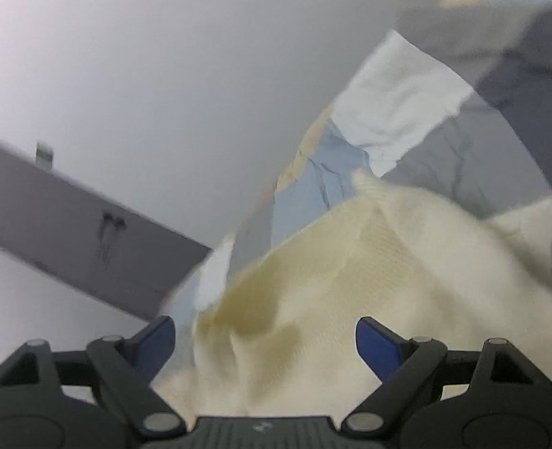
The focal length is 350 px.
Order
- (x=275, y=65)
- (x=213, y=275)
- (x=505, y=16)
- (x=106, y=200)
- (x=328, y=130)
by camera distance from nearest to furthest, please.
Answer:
(x=505, y=16), (x=328, y=130), (x=213, y=275), (x=275, y=65), (x=106, y=200)

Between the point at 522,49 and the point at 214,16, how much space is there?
895 millimetres

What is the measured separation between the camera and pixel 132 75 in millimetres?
1018

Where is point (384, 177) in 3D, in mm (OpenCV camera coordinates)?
(130, -57, 399)

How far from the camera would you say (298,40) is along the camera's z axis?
36.76 inches

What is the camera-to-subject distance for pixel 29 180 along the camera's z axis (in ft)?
4.422

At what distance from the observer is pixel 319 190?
1.768ft

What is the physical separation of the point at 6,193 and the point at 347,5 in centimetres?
177.6

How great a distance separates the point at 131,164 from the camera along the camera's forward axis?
128.2 centimetres

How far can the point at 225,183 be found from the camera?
132.8cm

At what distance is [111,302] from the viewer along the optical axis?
2.003m

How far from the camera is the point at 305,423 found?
5.5 centimetres

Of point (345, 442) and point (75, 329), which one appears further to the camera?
point (75, 329)

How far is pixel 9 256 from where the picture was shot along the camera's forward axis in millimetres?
1757

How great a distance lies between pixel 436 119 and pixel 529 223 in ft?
0.582

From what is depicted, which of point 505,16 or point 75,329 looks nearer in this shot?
point 505,16

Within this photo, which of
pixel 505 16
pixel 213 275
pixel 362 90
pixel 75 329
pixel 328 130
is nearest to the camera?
pixel 505 16

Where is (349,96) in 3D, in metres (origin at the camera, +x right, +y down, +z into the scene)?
(0.106, -0.185, 0.466)

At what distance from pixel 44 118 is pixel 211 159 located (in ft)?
2.389

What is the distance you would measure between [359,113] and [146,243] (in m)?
1.387

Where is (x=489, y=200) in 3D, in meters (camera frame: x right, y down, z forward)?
(0.178, -0.022, 0.250)

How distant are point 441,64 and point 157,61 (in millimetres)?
935

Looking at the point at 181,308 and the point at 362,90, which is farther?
the point at 181,308
